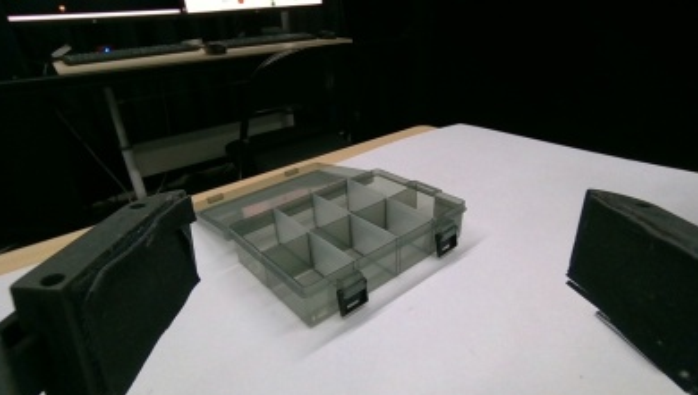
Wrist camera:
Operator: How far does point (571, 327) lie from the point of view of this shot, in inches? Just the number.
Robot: 11.1
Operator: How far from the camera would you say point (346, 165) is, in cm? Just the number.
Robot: 59.6
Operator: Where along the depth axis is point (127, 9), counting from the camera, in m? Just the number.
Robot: 1.561
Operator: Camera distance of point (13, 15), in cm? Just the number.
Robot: 139.4
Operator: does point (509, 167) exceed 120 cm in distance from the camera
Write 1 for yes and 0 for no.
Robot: 0
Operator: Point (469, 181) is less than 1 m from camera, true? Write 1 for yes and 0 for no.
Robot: 1
